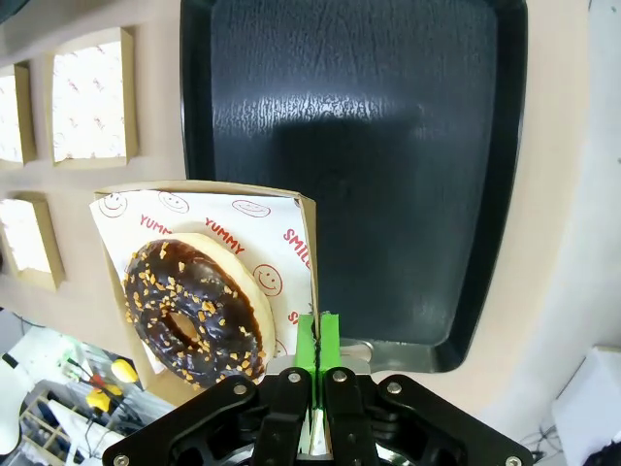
What's the camera's distance to the spot at pixel <608, 255>?
[1] 71.2 in
[2] 13.9 in
[3] 24.0 in
[4] 41.4 in
[4]
The spot at pixel <354, 151> further away than the spot at pixel <196, 440>?
[1] Yes
[2] No
[1]
How far is the spot at pixel <542, 405> from me, looking through this camera?
[1] 99.8 in
[2] 177.6 in
[3] 56.1 in
[3]
If I'm looking through this camera, how far away is the spot at pixel <17, 154>?
[1] 27.2 in
[2] 92.9 in
[3] 50.3 in
[4] 14.8 in
[4]
Less than 20 in from the camera: is that where the spot at pixel <61, 126> is?
[1] Yes
[2] No
[1]
Tell me the distance from the viewpoint to the spot at pixel <253, 152>.
[1] 24.7 in
[2] 12.3 in
[3] 6.1 in
[4] 3.1 in
[2]
